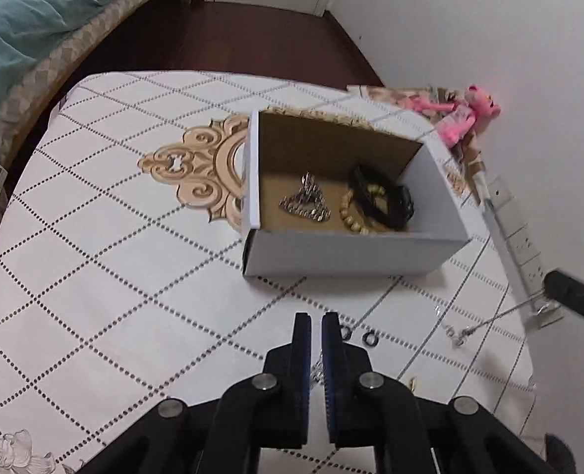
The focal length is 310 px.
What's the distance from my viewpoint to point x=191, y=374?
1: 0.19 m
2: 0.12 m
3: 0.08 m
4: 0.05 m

1: 0.19 m

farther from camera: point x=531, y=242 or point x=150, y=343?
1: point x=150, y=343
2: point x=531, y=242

2: point x=531, y=242

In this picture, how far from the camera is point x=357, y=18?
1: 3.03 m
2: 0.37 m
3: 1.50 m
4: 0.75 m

3: 1.50 m

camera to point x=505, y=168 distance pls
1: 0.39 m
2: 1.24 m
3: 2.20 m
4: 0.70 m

4: 0.70 m

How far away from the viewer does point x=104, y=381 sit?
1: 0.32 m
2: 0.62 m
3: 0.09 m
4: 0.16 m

4: 0.16 m

